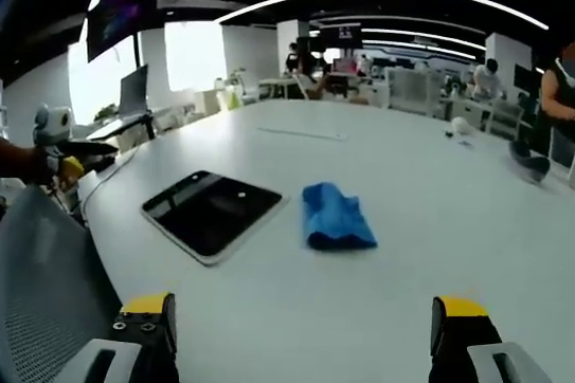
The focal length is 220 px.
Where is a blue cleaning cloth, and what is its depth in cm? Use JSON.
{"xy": [336, 216], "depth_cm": 26.2}
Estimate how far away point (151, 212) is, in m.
0.328
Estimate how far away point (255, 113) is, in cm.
96.3
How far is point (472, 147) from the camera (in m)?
0.547
